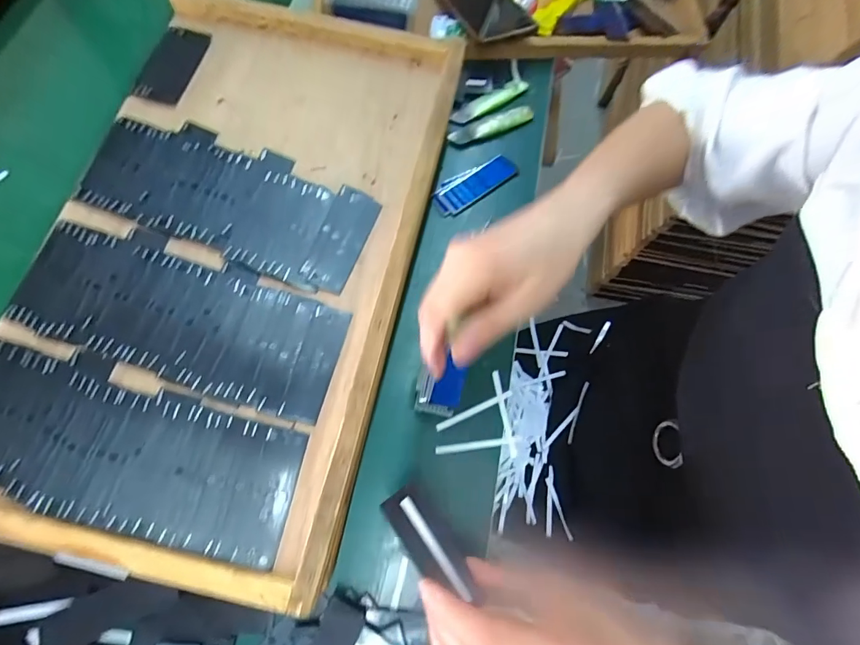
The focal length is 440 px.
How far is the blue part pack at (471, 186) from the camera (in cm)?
47.4
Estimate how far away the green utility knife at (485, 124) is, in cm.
50.4
